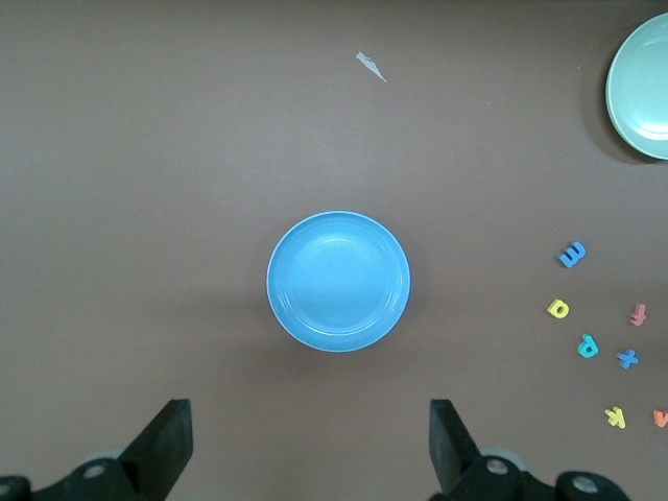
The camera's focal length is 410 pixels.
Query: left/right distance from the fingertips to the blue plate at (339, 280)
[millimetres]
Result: 13 millimetres to the right
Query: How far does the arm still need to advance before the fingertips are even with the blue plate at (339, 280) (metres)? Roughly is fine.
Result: 0.42 metres
